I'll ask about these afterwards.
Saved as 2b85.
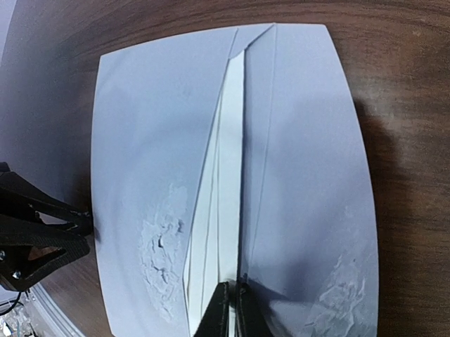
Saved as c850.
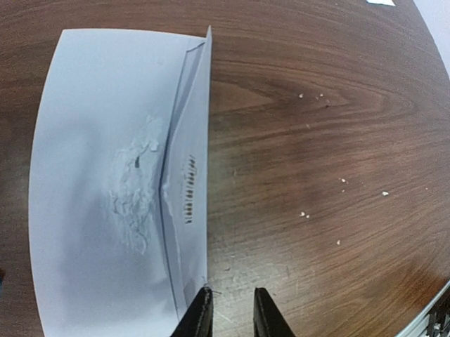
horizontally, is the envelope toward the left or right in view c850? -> Left.
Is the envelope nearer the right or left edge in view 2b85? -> Right.
